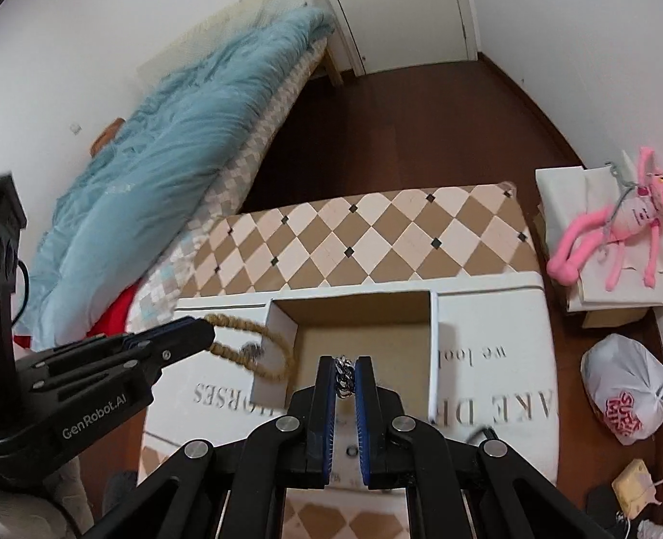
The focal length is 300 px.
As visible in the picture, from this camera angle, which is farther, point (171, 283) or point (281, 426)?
point (171, 283)

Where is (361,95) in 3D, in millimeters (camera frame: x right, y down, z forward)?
(181, -1118, 1665)

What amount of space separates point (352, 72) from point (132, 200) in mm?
2001

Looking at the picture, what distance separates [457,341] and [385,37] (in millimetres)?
2160

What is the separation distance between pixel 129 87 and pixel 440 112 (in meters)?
2.57

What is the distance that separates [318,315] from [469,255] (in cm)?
20.3

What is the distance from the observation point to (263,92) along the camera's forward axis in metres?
0.80

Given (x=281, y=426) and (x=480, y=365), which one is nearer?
(x=281, y=426)

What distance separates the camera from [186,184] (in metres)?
0.55

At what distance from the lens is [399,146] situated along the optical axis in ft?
4.06

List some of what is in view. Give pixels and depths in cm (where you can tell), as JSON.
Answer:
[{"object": "rumpled pale-blue quilt", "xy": [163, 153], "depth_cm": 54.4}, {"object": "pink plush toy", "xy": [622, 221]}, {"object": "white panelled door", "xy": [395, 4]}]

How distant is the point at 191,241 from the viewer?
22.42 inches

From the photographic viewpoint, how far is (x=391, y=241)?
0.40m

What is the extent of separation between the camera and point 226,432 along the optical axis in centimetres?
32.7

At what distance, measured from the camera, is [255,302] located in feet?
1.40

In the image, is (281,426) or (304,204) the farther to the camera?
(304,204)

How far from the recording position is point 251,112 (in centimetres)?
72.8

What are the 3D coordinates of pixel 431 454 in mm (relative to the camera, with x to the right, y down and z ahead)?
(24, 44, 59)
